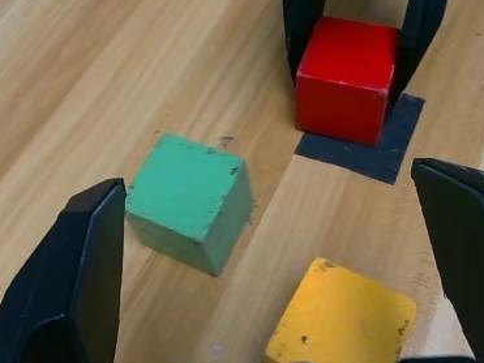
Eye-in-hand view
the green block at (188,199) width = 54mm
farther from camera (the yellow block at (345,323) vs the green block at (188,199)) = the green block
breadth of the red block at (345,75) = 40mm
depth at the red block at (345,75) = 229mm
